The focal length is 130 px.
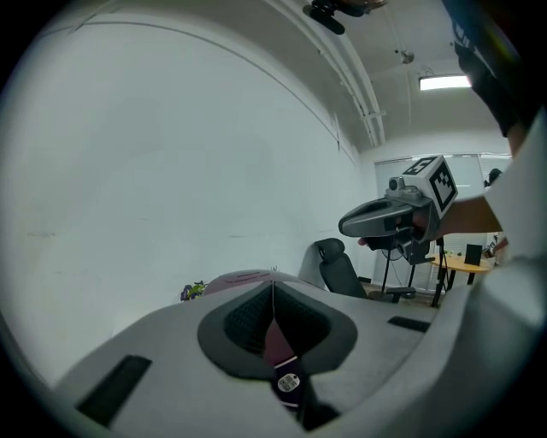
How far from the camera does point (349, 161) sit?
163.1cm

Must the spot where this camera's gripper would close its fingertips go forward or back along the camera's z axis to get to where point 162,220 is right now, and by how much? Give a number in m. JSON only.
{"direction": "forward", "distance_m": 0.224}

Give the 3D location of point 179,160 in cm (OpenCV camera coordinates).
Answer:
(-31.3, -19.9, 36.0)

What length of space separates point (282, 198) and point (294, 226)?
0.619 feet

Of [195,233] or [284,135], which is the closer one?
[195,233]

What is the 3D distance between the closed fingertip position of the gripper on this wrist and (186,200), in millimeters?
420

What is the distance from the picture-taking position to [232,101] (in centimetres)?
47.1

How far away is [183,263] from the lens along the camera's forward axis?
37.3 centimetres

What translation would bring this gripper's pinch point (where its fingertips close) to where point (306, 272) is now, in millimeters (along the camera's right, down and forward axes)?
(234, 328, 750)

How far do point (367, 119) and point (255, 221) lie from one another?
225.0 cm

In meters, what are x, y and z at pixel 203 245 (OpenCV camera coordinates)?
(-0.245, 0.097, 0.425)

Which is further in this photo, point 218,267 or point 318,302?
point 218,267

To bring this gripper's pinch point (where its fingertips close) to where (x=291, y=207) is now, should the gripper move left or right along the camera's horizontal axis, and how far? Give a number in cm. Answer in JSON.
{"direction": "right", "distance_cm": 10.1}

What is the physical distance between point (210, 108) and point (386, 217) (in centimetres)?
67.4

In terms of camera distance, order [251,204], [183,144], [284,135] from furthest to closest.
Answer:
[284,135]
[251,204]
[183,144]

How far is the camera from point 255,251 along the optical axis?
0.58 meters

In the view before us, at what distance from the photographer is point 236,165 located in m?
0.51

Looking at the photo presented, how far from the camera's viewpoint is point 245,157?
1.766ft

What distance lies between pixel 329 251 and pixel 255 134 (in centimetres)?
85.5

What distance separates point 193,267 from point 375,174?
297.6cm

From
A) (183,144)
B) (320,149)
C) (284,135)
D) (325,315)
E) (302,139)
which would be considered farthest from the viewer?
(320,149)

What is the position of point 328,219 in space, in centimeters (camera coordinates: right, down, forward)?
(49.6, 0.5, 108.1)

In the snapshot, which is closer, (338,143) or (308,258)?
(308,258)

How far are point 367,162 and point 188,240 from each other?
9.852ft

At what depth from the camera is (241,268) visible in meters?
0.52

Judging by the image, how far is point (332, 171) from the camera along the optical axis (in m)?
1.17

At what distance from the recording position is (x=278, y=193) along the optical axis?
671mm
